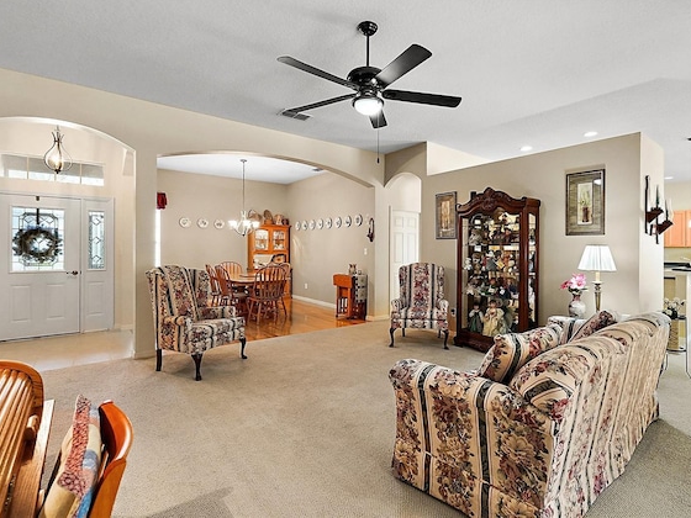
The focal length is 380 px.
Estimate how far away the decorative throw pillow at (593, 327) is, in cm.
237.7
